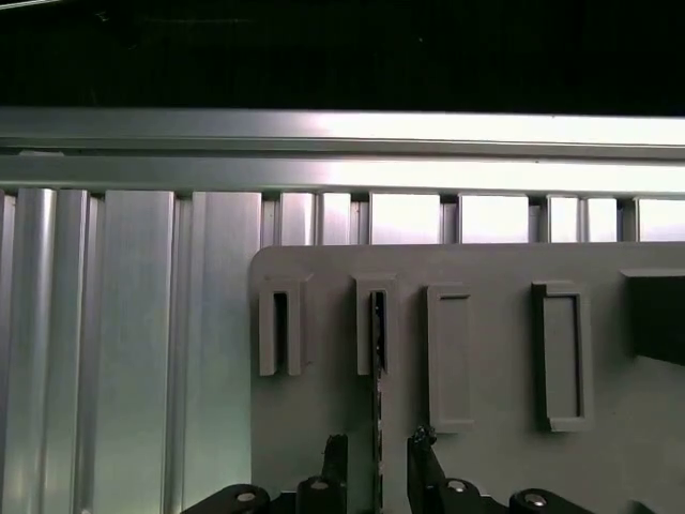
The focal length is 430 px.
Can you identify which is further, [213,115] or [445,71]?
[445,71]

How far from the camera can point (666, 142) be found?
0.614ft

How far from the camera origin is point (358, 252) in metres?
0.180

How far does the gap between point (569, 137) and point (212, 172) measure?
159 millimetres

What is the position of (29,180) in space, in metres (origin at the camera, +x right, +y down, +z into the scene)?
(-0.137, -0.036, 0.185)

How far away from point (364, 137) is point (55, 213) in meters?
0.141

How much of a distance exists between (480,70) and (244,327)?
97.0 centimetres

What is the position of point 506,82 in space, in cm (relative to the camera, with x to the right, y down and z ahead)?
(37.4, -40.6, 95.1)

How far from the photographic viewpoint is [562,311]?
17.1 centimetres

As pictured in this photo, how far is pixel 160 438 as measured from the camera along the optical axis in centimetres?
18.3

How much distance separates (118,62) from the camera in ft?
3.090

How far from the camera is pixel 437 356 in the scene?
0.554ft

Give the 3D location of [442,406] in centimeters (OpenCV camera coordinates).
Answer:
(4.0, 5.7, 16.8)

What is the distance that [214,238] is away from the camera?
0.608 feet

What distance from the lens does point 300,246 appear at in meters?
0.181

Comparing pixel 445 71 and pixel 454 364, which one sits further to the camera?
pixel 445 71

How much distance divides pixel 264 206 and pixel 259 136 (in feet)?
0.100

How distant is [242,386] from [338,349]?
4.5cm

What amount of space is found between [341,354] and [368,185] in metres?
0.074

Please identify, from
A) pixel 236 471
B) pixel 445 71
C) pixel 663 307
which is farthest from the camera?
pixel 445 71

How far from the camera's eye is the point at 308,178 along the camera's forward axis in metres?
0.186

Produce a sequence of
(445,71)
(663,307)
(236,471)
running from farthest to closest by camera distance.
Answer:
1. (445,71)
2. (236,471)
3. (663,307)

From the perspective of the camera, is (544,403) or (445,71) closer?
(544,403)
